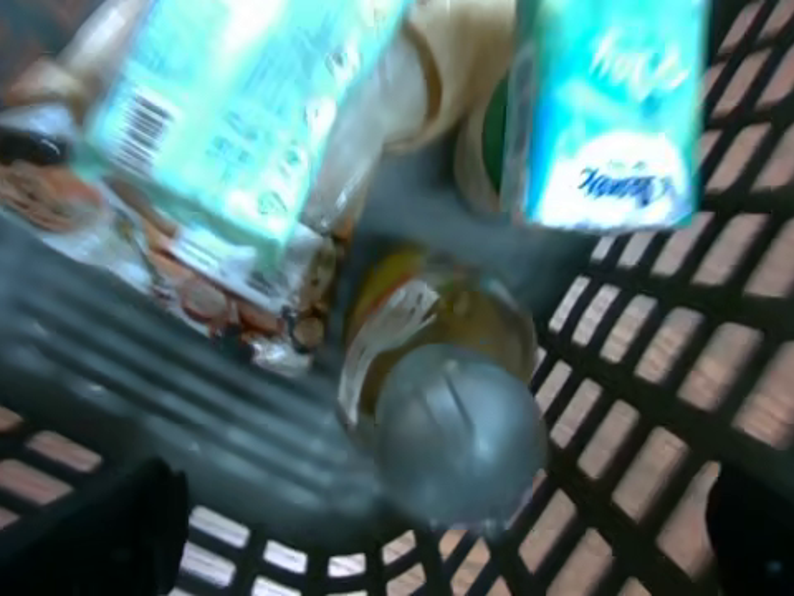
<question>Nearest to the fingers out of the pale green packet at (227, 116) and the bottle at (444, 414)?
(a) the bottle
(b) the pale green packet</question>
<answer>a</answer>
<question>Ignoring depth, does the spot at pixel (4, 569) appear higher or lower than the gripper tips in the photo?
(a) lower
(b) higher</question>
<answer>a</answer>
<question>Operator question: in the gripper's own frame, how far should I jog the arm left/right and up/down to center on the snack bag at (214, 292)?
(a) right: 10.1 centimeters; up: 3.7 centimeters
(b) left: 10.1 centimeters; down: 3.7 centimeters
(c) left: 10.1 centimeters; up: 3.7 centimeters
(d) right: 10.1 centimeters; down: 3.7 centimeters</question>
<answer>b</answer>
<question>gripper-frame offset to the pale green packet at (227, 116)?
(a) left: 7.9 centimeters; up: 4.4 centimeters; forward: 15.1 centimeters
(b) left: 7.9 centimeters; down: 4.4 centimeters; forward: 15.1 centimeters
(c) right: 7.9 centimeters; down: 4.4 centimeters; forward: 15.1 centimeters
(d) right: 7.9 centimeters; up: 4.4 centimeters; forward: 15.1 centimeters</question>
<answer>a</answer>
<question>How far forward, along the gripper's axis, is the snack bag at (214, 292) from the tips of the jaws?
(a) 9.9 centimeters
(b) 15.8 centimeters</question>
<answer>b</answer>
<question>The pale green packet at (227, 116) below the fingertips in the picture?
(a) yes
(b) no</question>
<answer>b</answer>
